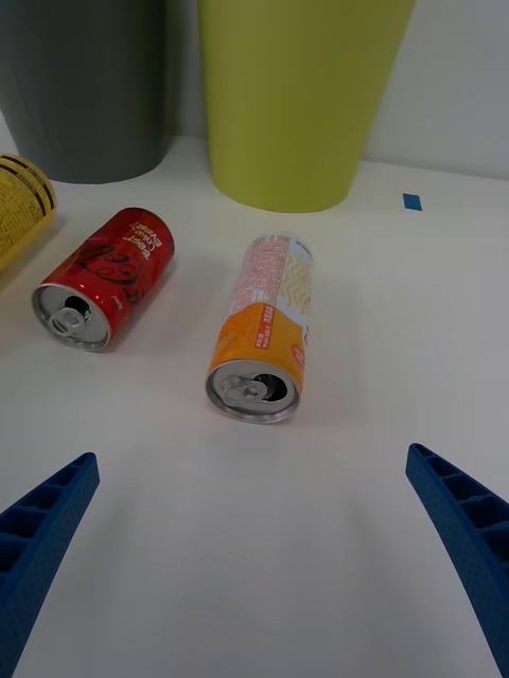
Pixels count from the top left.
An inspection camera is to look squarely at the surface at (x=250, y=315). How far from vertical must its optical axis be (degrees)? 25°.
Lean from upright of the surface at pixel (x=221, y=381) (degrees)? 2°.
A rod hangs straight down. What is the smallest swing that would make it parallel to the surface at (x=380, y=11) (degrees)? 7°.
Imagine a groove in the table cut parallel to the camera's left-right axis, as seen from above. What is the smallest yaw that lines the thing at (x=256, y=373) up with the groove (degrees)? 82°.
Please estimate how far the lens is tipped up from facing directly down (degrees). 45°.
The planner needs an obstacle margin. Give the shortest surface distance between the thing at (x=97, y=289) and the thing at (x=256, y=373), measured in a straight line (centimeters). 6.0 cm.
